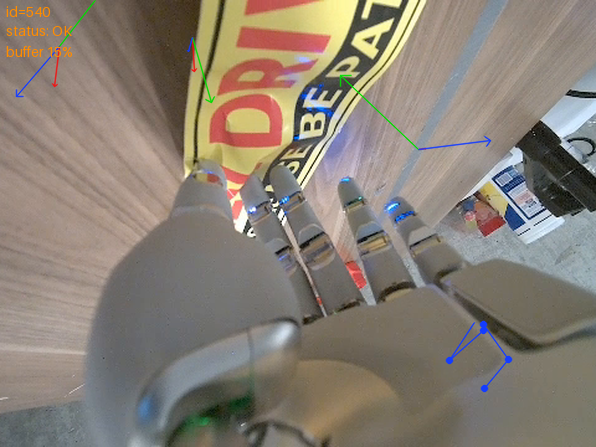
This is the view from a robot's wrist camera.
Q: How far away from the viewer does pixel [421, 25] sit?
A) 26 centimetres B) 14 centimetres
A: B
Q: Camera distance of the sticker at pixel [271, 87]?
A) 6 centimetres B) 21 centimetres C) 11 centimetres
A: C
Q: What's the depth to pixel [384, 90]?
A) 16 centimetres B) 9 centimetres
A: A
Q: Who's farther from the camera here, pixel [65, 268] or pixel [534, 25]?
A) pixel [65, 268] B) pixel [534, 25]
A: B
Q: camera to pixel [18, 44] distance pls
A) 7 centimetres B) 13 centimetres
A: A
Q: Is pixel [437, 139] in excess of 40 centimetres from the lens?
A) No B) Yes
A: A
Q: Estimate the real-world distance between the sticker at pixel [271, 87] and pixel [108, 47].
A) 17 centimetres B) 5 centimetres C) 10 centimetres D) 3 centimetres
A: B
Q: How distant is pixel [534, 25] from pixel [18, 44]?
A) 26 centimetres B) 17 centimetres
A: A
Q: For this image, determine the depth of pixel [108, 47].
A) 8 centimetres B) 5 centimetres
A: A
